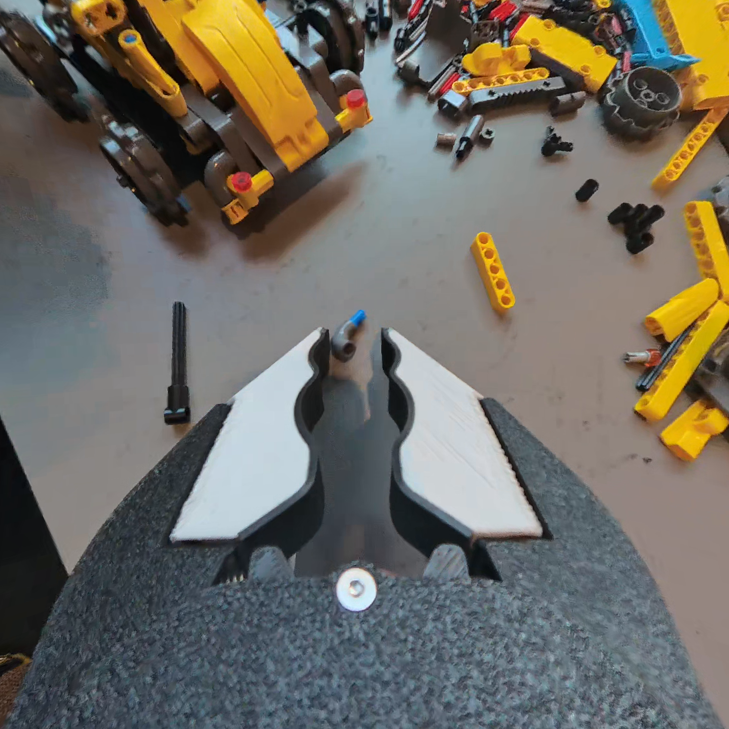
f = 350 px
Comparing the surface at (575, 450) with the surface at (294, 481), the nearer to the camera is the surface at (294, 481).
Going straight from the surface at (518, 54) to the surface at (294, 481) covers 245mm.
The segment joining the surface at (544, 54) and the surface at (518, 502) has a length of 247mm.
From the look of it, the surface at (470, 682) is 43mm from the camera.
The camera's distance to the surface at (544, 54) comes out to 196mm.
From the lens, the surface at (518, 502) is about 69mm away.
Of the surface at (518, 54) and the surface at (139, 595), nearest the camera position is the surface at (139, 595).
